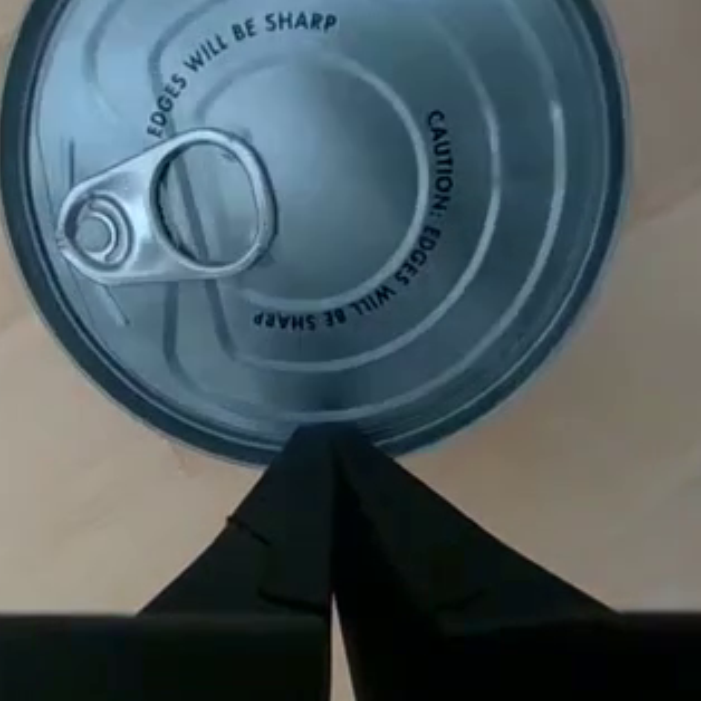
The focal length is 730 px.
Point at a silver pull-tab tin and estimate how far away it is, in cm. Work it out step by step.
Location: (304, 186)
Opposite edges: (3, 202), (621, 202)
Span in the image = 621 - 3 = 618 px
Physical span: about 10.6 cm
Depth = focal length * physical span / span in the image = 730 * 10.6 / 618 = 12.5 cm
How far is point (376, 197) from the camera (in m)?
0.12
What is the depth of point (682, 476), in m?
0.13
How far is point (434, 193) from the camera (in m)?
0.12
